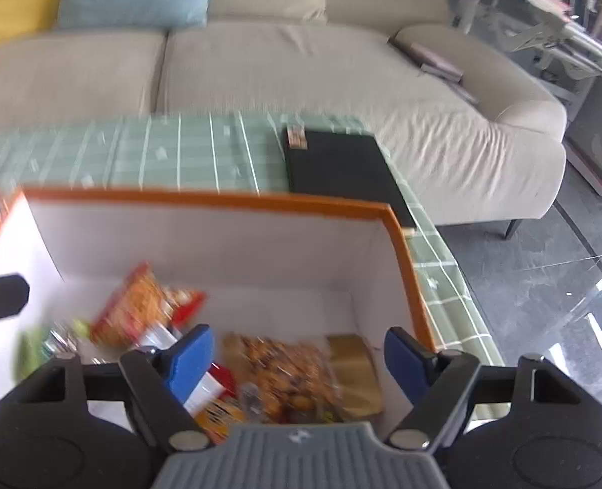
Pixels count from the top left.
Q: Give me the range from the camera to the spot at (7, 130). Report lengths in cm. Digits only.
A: 46.7
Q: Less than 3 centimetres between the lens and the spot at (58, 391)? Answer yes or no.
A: no
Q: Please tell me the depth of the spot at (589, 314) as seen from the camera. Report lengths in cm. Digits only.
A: 101.8
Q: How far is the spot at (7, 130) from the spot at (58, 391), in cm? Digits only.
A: 63.3
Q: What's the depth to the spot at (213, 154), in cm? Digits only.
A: 48.4
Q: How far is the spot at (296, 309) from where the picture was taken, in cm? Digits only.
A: 34.3
